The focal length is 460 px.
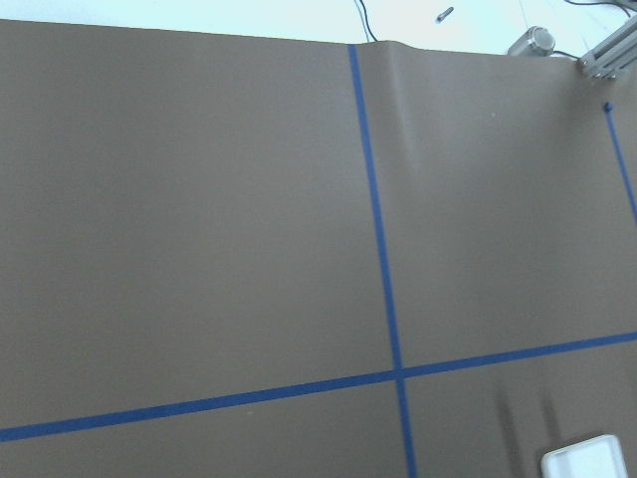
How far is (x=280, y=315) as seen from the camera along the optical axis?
46.1 centimetres

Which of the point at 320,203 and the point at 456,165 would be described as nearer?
the point at 320,203

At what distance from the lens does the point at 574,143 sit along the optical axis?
24.40 inches

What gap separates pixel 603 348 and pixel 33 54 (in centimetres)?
70.7

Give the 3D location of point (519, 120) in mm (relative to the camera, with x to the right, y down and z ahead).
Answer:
(262, -158, 606)

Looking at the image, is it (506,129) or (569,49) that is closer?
(506,129)

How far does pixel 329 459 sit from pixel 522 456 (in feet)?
0.683

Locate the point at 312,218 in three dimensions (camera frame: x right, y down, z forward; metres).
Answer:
(-0.007, -0.025, 0.497)

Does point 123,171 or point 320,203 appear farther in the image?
point 320,203

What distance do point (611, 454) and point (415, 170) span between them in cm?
38.3

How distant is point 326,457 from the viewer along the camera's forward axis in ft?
1.430

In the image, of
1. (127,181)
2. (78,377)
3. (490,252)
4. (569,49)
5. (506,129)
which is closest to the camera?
(78,377)

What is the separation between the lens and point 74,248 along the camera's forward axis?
430 millimetres

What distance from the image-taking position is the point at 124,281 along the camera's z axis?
1.423ft

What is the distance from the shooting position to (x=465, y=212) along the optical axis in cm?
54.7

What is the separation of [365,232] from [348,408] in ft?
0.602

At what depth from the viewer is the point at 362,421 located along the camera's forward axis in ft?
1.486

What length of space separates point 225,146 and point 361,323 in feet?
0.773

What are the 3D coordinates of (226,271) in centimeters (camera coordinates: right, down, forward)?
(-9.2, 2.9, 45.9)

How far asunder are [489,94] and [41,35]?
52.8 cm

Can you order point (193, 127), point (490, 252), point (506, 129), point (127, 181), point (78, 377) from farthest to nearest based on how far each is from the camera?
point (506, 129) > point (490, 252) > point (193, 127) > point (127, 181) > point (78, 377)

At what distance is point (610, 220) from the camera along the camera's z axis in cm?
59.9

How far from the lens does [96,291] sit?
425 mm
